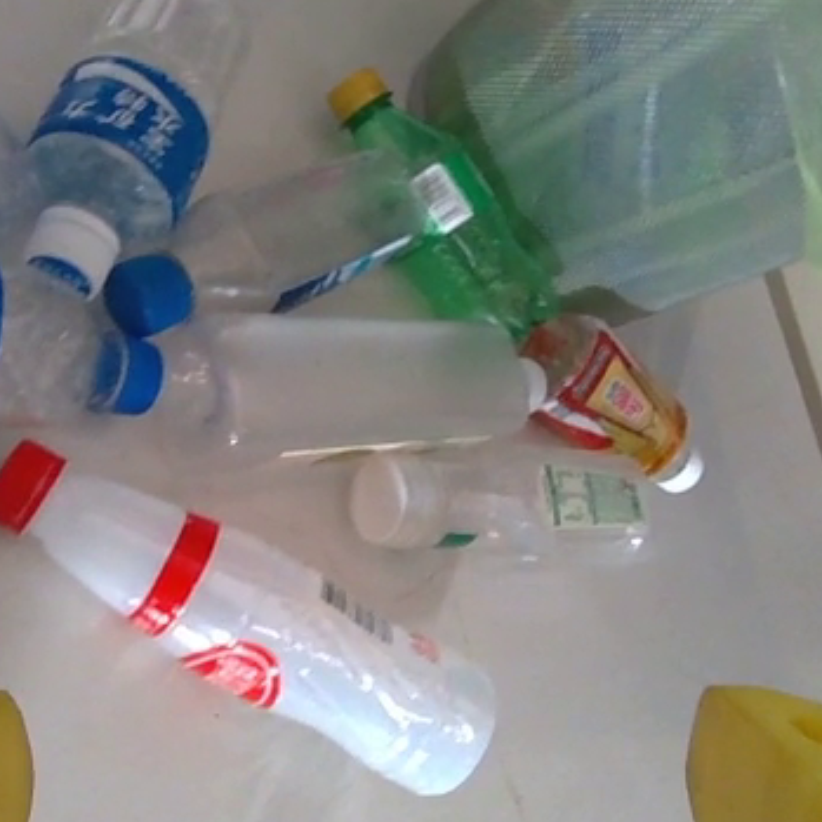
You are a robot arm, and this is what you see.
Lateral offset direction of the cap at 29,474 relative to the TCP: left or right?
I'd say left.
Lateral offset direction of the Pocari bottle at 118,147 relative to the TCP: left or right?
I'd say left.
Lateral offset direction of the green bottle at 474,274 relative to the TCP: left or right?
I'd say right.
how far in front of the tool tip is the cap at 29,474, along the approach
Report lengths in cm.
19.6 cm along the approach axis.
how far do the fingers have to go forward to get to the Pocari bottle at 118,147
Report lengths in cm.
26.9 cm forward.
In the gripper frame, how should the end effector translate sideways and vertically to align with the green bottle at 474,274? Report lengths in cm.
Move the gripper 6.2 cm right and 7.6 cm down.
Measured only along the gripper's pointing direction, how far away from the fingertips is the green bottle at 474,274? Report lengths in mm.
That'd be 376 mm.
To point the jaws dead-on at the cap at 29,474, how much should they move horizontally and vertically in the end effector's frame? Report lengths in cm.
Aligning the claw with the cap at 29,474 in the end effector's frame takes 10.7 cm left and 8.6 cm down.
